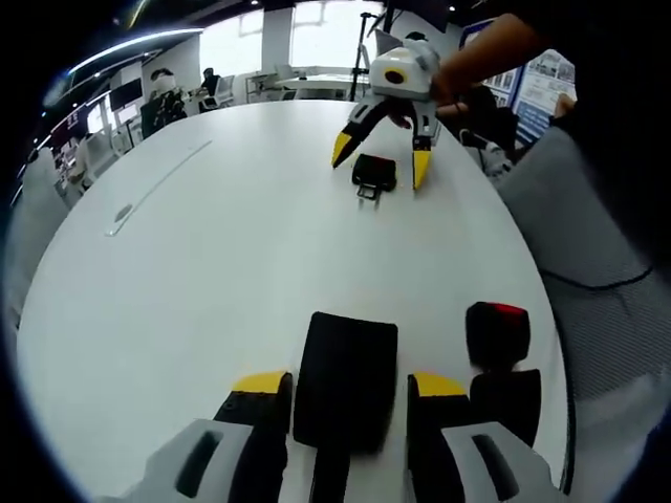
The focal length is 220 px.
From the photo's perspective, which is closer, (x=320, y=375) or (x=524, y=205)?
(x=320, y=375)

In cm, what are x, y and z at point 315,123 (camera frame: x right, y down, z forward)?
(-6.8, -32.4, 42.1)

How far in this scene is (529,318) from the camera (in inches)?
6.43

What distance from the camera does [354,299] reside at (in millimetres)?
164

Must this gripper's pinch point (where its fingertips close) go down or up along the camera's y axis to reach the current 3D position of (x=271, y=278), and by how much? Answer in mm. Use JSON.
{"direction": "up", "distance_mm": 50}

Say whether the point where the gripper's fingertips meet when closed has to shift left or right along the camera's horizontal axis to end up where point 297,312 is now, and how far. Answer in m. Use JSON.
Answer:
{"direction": "left", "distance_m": 0.038}

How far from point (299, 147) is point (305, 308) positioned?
28.3cm

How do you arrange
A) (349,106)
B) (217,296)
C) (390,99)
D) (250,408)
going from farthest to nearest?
(349,106)
(390,99)
(217,296)
(250,408)

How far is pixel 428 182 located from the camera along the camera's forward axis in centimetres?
28.0

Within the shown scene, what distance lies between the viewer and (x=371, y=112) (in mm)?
236

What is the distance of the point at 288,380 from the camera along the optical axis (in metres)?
0.104

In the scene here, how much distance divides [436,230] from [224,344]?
0.222 metres

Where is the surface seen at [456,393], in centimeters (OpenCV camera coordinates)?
(5.1, 5.8, 8.0)

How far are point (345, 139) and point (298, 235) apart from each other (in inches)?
5.75

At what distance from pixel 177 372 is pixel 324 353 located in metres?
0.117

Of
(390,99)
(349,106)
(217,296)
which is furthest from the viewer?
(349,106)

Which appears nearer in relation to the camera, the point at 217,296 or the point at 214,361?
the point at 214,361

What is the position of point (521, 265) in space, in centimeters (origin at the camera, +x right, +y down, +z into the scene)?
(21.1, -0.2, 20.5)

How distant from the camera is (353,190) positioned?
24.9 centimetres

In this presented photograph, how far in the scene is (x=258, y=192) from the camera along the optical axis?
235mm

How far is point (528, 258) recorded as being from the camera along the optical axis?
0.703 ft

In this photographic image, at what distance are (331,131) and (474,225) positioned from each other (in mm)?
320

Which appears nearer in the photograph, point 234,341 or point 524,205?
point 234,341

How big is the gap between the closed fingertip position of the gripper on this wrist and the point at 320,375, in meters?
0.028

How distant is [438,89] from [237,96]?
4.615m

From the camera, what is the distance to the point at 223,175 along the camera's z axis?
25.8 centimetres

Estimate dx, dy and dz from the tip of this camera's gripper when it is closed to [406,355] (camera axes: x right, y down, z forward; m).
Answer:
(0.039, 0.003, 0.025)
